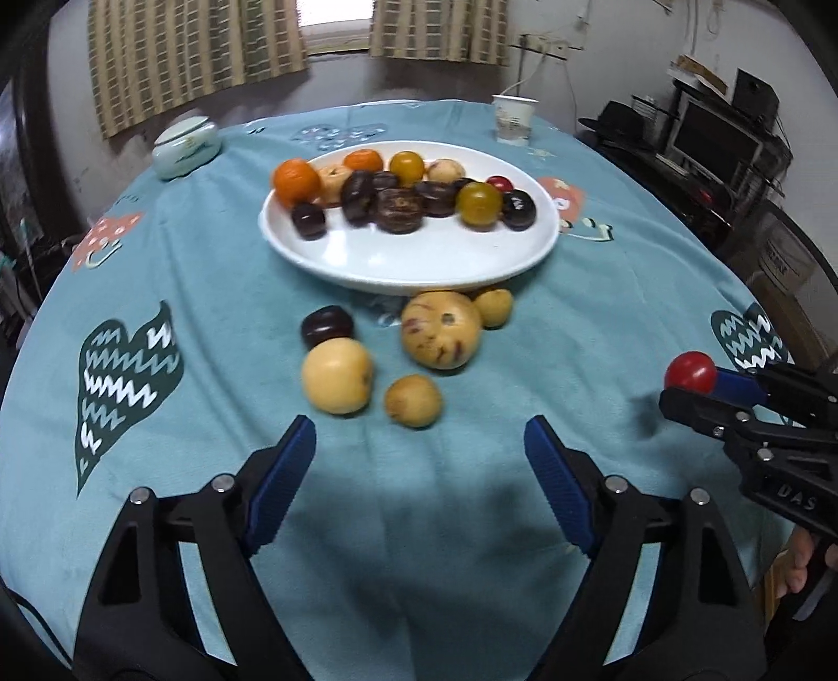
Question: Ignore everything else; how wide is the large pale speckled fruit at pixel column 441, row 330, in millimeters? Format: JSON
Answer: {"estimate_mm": 44}

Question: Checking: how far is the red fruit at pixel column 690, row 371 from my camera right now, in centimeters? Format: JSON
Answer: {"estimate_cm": 11.5}

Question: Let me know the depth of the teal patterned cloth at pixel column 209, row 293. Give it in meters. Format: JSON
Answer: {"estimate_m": 0.214}

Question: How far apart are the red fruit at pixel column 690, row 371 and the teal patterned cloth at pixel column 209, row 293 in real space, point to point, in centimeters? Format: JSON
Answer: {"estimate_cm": 31.8}

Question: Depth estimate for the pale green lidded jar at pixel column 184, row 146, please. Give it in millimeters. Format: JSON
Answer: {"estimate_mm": 356}

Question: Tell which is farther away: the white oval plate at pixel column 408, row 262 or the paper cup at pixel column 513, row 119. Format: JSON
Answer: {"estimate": "paper cup"}

